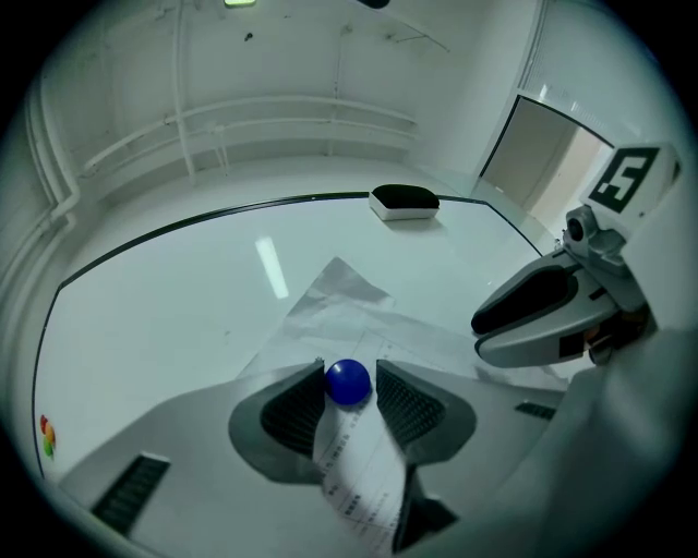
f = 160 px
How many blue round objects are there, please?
There is one blue round object.

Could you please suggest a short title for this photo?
Robot grippers over a whiteboard

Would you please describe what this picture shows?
A fisheye view shows a gripper's jaws around a round blue object above creased printed paper on a glossy white board, with another gripper at the right and a black-and-white eraser-like block near the far edge.

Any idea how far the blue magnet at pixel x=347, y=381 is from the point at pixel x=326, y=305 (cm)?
6.1 cm.

